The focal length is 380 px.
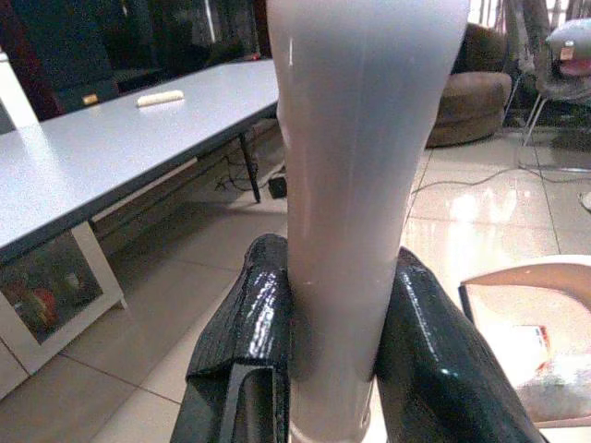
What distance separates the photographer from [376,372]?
76mm

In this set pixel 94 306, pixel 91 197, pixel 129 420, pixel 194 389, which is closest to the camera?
pixel 194 389

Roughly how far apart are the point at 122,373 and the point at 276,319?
1.057 metres

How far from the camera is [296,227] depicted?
6.6 cm

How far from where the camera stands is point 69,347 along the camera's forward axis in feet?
3.440

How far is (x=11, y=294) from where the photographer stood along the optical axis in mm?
958

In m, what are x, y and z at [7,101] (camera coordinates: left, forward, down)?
(0.694, 0.890, -0.289)

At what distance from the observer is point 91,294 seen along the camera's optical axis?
1.123 m

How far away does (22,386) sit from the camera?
3.133 ft

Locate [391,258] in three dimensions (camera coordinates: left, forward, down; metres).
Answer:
(-0.017, 0.066, 0.006)

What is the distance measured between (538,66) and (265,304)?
1.579m

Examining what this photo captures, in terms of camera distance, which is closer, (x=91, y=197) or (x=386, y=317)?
(x=386, y=317)

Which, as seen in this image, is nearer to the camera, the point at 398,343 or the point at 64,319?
the point at 398,343

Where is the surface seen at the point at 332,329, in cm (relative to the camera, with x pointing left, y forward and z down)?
(-0.7, 6.9, 2.0)

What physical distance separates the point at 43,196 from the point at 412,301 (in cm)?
53.8

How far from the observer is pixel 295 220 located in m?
0.066

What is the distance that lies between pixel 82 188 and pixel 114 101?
653 mm

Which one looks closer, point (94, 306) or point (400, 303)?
point (400, 303)

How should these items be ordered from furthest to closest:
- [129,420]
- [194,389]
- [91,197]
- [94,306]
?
[94,306]
[129,420]
[91,197]
[194,389]

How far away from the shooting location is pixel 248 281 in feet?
0.239

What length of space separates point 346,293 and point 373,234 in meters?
0.012

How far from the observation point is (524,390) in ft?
1.644

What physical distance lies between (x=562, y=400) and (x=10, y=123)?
1211 mm
